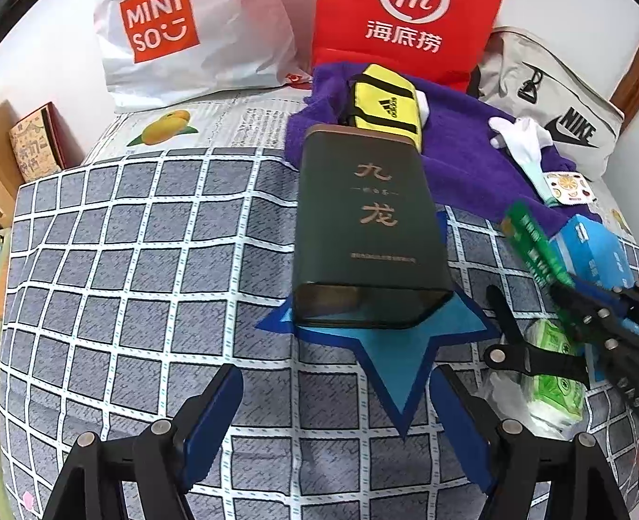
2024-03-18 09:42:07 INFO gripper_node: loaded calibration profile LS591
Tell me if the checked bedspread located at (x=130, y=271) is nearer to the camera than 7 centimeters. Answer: No.
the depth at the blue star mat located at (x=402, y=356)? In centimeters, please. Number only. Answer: 17
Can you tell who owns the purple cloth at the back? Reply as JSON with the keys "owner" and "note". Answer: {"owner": null, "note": "The photo can't show who owns the purple cloth."}
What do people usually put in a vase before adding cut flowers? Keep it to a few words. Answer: Fresh water
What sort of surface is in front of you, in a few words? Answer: A grey cloth with white grid lines
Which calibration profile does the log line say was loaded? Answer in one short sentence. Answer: The log says calibration profile LS591 was loaded.
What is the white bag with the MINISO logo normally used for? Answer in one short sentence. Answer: It is normally used for carrying shopping.
